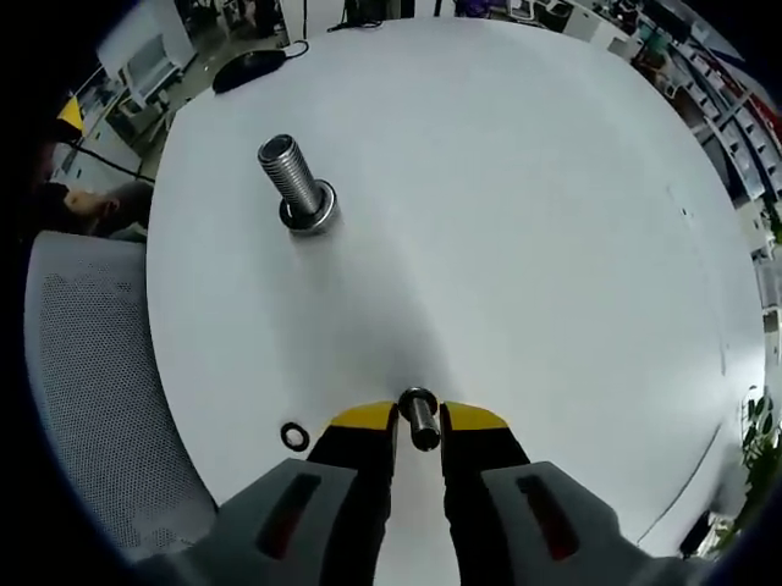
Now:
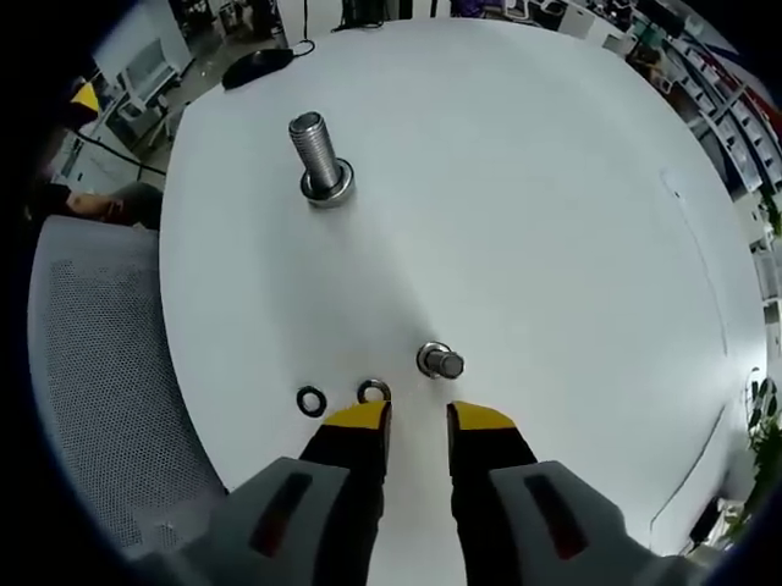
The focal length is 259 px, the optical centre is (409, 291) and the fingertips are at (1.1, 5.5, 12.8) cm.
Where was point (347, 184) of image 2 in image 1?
[330, 209]
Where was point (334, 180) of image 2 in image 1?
[315, 206]
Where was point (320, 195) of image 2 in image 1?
[301, 224]
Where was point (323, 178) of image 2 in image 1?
[303, 204]
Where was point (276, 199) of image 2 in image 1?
[260, 219]
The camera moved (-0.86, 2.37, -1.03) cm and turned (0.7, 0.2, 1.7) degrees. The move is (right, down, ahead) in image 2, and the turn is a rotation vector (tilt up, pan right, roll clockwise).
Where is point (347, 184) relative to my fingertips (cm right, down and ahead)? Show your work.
Match in image 1: (330, 209)
Lens distortion: too large to triangulate
Estimated depth ≈ 14.9 cm
Right of the camera ≈ -3.9 cm
Down from the camera ≈ -6.7 cm
Offset = (right, down, depth) − fingertips = (-3.9, -6.7, 14.9) − (1.1, 5.5, 12.8) = (-5.0, -12.2, 2.1) cm
If I closed now, would that point be between the fingertips? no
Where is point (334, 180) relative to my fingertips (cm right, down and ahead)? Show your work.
Match in image 1: (315, 206)
Lens distortion: too large to triangulate
Estimated depth ≈ 14.4 cm
Right of the camera ≈ -4.7 cm
Down from the camera ≈ -6.9 cm
Offset = (right, down, depth) − fingertips = (-4.7, -6.9, 14.4) − (1.1, 5.5, 12.8) = (-5.8, -12.4, 1.6) cm
If I closed now, would that point be between the fingertips? no
